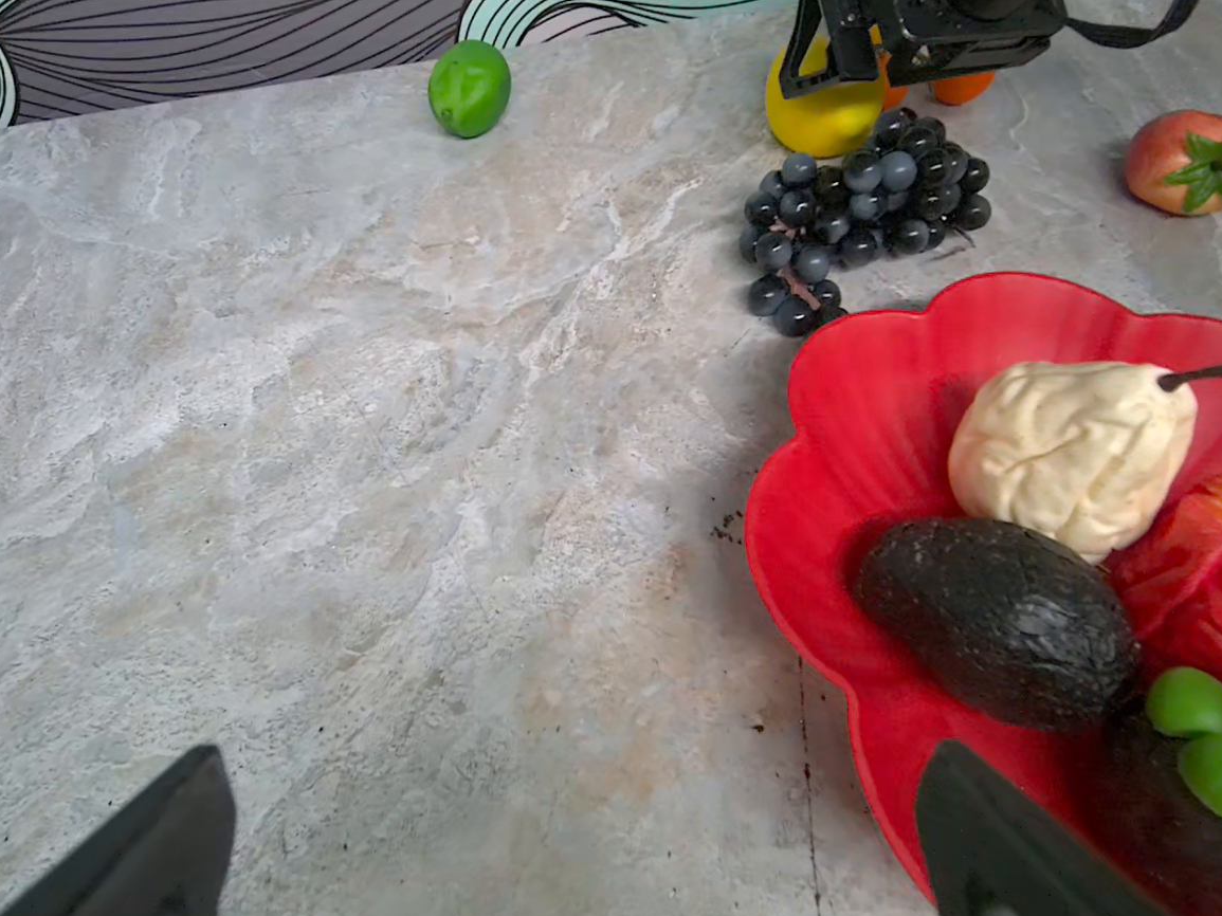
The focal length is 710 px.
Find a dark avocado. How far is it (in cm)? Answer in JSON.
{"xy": [993, 603], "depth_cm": 22.5}
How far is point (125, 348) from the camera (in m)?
0.377
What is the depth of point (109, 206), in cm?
45.2
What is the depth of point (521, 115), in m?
0.497
